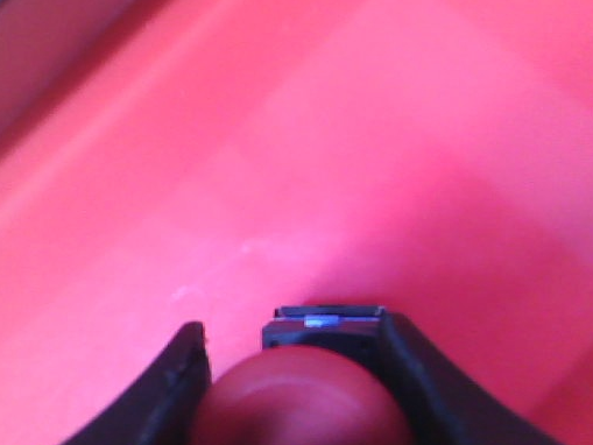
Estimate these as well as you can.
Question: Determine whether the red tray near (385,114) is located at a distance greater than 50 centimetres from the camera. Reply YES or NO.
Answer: NO

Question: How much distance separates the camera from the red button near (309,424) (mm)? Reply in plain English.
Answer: Measured from the camera, the red button near (309,424) is 86 millimetres away.

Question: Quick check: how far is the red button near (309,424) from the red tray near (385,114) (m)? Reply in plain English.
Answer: The Euclidean distance from the red button near (309,424) to the red tray near (385,114) measures 0.124 metres.

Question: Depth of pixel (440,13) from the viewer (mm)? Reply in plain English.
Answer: In this image, the depth of pixel (440,13) is roughly 193 millimetres.

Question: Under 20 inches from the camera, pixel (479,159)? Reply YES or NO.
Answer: YES

